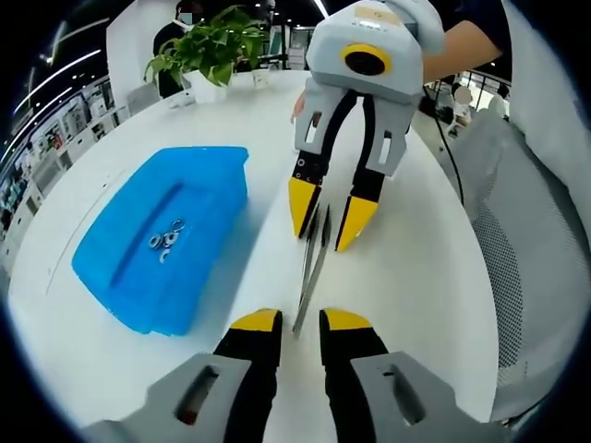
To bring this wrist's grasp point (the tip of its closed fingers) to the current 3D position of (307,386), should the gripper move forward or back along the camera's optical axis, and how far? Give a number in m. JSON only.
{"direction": "back", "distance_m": 0.025}

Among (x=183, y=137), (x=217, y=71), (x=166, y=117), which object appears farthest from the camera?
(x=166, y=117)

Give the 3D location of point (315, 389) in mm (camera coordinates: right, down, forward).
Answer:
(11, 105, 89)

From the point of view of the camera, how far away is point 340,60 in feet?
0.263

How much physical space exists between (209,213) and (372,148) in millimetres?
126

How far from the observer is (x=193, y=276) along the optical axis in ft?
0.383

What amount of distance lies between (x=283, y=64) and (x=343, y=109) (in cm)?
186.3

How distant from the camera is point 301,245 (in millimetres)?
162

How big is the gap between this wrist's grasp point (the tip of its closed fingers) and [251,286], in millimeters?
45

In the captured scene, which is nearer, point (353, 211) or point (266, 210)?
point (353, 211)

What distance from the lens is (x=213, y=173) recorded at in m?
0.187

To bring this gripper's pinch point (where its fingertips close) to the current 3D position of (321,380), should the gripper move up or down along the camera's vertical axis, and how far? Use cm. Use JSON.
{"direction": "down", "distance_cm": 4.2}

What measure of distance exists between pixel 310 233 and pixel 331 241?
0.063 feet

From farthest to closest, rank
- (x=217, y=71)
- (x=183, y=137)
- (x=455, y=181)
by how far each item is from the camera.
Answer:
(x=217, y=71), (x=183, y=137), (x=455, y=181)

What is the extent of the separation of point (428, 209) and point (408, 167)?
0.091 m

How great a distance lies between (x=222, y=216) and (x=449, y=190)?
307 millimetres

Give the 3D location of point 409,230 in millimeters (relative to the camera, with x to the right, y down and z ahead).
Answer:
(114, 8, 176)

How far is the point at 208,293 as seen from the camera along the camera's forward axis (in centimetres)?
12.9

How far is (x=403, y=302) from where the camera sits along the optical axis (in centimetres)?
12.8

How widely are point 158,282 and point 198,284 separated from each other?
46 mm

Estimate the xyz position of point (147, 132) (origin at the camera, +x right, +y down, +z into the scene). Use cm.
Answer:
(-41.9, -25.1, 37.5)

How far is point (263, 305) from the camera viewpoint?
12.7 centimetres

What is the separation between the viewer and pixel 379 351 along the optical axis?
65mm

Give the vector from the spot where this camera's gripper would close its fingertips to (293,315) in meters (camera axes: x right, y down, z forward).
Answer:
(-0.007, 0.005, 0.008)

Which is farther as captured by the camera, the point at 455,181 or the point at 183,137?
the point at 183,137

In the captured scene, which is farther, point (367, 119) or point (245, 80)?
point (245, 80)

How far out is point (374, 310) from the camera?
0.125 m
